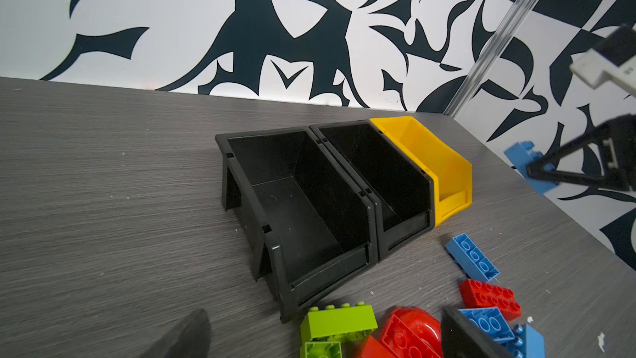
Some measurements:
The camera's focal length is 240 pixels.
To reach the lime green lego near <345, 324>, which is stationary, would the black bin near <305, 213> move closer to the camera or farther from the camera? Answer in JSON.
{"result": "closer"}
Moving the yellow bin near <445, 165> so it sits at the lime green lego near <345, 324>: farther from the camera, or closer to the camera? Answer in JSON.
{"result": "closer"}
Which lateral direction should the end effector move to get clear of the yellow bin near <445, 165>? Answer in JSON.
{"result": "left"}
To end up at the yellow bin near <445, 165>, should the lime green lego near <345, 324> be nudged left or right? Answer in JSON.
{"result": "right"}
